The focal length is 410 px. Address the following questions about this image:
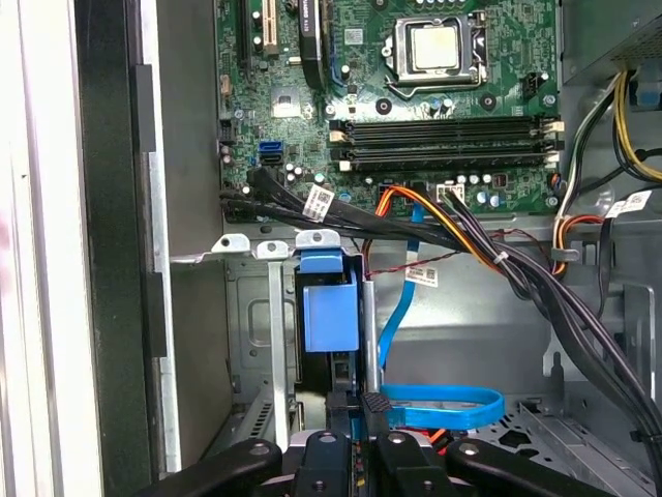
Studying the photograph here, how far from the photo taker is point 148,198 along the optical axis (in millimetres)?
151

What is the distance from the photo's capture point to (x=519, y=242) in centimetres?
30.4

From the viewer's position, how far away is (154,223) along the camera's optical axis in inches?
5.98

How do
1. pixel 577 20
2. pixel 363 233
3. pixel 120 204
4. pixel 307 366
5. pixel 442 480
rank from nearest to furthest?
pixel 442 480 < pixel 120 204 < pixel 307 366 < pixel 363 233 < pixel 577 20

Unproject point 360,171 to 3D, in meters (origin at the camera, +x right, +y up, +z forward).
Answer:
(0.022, 0.060, 0.295)

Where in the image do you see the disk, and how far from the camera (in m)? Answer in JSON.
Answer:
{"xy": [331, 312], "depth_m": 0.163}

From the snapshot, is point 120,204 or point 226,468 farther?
point 120,204

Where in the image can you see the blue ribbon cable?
[455,418]

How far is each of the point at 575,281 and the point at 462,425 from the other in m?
0.16

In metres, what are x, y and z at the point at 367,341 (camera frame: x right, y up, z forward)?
(0.016, -0.036, 0.172)

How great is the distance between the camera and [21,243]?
329 mm

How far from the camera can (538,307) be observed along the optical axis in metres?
0.23

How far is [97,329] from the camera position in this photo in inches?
5.80

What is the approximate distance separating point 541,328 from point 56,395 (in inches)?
15.48

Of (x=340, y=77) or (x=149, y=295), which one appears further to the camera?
(x=340, y=77)

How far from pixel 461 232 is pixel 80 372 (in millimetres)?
314

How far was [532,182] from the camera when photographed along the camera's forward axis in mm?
296

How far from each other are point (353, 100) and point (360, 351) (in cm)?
19.7

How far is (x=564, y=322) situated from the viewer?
208 millimetres
